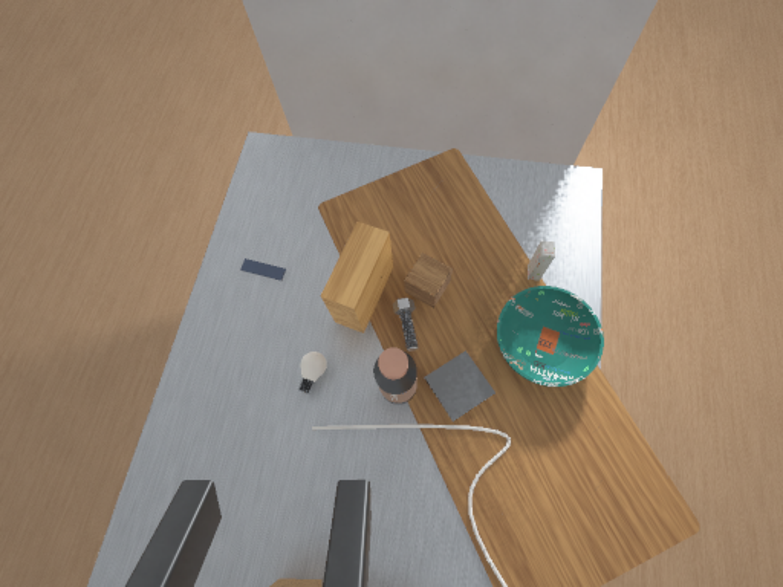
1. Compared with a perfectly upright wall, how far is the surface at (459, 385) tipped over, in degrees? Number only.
90
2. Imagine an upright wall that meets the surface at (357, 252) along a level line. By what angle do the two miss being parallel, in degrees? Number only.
90
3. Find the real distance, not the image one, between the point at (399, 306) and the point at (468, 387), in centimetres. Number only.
13.4
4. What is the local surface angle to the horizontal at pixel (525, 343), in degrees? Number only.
1
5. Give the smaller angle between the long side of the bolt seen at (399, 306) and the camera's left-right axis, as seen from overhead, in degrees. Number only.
80
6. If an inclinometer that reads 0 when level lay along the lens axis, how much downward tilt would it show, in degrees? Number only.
68
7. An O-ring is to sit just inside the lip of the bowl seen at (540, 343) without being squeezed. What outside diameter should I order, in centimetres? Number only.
12.1
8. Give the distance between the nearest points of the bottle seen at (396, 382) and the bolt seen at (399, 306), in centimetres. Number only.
2.1
